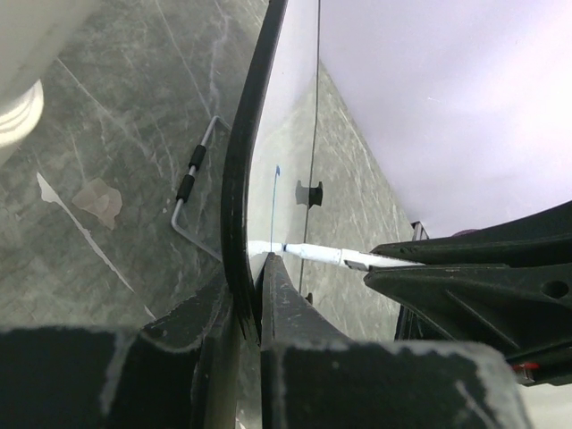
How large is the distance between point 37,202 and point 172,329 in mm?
213

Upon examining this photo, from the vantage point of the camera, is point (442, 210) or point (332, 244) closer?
point (332, 244)

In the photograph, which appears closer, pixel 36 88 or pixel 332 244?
pixel 36 88

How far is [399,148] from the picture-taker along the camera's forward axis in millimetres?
813

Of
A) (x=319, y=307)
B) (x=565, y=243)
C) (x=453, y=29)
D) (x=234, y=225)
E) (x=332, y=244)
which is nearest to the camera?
(x=234, y=225)

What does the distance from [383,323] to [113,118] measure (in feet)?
1.499

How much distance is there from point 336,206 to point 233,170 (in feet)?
1.583

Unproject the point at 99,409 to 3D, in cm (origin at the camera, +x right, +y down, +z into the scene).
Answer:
(-1.5, 1.5, 3.0)

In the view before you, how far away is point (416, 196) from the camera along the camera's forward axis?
84.9 centimetres

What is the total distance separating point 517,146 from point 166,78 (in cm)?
65.6

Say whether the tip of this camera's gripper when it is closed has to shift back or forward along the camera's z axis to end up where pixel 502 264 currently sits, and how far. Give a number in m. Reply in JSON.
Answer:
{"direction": "forward", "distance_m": 0.037}

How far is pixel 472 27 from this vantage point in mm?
668

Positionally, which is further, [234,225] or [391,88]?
[391,88]

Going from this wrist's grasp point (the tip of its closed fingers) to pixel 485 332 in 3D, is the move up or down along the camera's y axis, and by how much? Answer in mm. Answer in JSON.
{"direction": "down", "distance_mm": 42}

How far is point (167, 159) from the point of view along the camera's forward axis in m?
0.338

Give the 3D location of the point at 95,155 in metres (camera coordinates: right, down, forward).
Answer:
(-0.143, -0.045, 0.282)

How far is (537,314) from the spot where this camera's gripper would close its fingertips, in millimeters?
139

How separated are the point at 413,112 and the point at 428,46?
0.120 meters

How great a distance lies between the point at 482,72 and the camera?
2.281 ft

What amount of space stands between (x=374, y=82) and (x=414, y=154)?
0.551 ft

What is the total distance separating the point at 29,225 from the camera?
0.229m

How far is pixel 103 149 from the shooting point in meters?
0.289

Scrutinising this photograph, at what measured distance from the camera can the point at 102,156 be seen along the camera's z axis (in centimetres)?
28.7

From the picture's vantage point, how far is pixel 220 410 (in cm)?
6.1

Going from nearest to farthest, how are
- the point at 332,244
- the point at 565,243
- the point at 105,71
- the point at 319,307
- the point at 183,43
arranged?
the point at 565,243 < the point at 105,71 < the point at 183,43 < the point at 319,307 < the point at 332,244

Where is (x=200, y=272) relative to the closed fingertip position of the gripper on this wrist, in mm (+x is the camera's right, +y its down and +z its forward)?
(-61, 31, 179)

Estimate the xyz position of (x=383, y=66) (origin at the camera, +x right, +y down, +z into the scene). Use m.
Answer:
(0.187, -0.283, 0.745)
